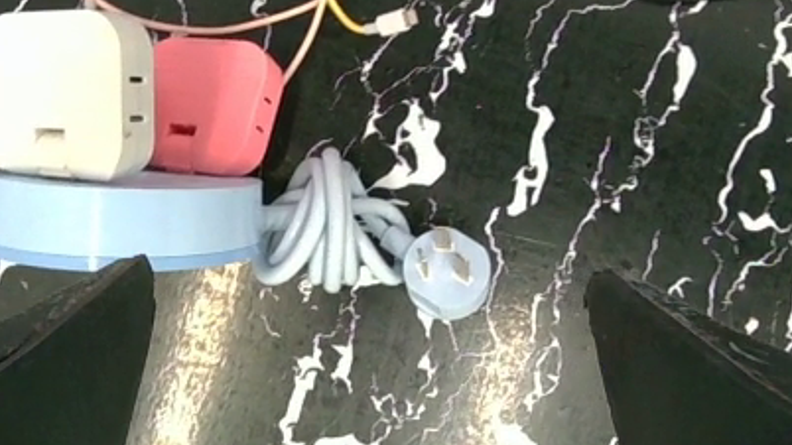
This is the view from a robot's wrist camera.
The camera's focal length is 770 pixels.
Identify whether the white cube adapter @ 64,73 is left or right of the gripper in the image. left
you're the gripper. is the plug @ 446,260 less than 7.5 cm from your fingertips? No.
